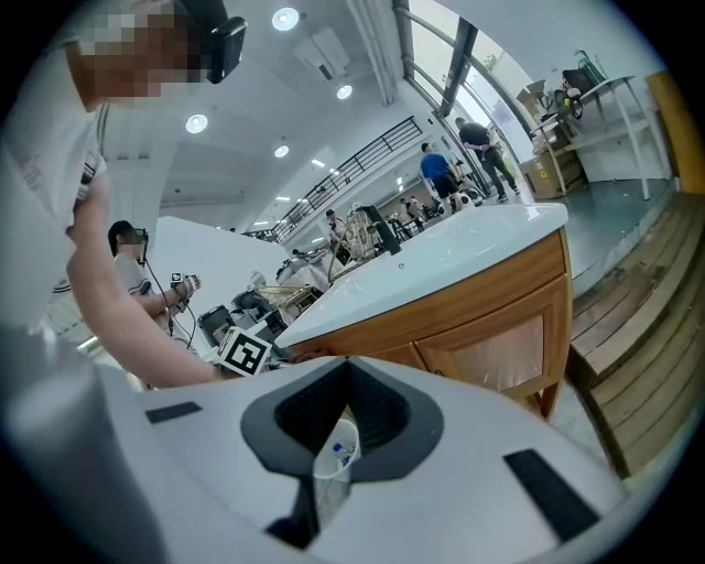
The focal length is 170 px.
The vector from the cabinet at (484, 331) to the point at (243, 177) has a length of 6.82 m.
The cabinet at (484, 331) has a depth from the camera of 0.22 m.
The real-world distance between the point at (414, 152) and the point at (296, 145) is approximately 4.11 m.
From the point at (359, 186) to the point at (431, 275) it is 6.53 m.
The estimated distance from the point at (421, 316) to the point at (411, 307) is 0.02 m.
The scene depth at the point at (414, 152) is 4.81 m.
Comparing how far the point at (243, 177) and the point at (411, 307) are from the camera, the nearer is the point at (411, 307).
Between the point at (296, 145) and the point at (421, 316), the one that comes first in depth is the point at (421, 316).
